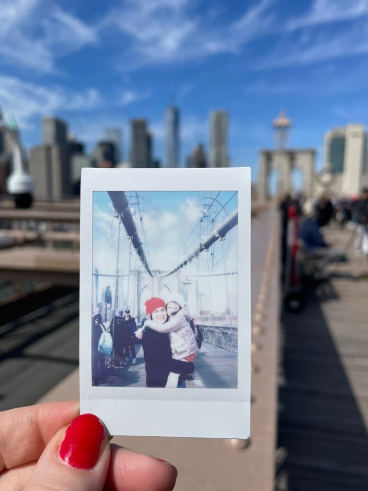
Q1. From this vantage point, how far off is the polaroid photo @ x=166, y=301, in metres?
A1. 0.16 m.

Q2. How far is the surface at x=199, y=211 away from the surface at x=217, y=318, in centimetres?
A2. 3 cm.

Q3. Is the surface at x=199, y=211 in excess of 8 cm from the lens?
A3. Yes.

